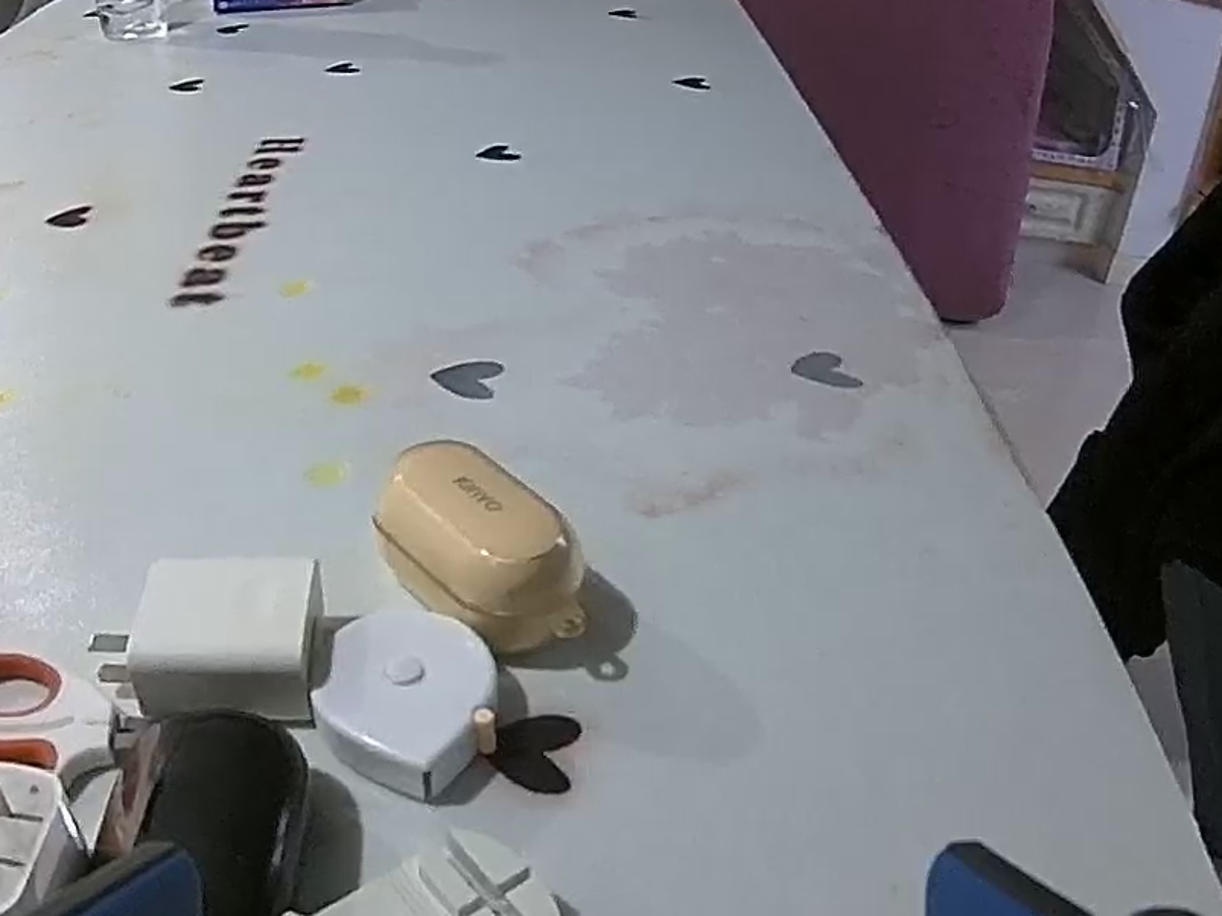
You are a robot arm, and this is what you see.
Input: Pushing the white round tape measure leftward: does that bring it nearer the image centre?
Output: no
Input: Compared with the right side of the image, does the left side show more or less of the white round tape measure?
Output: more
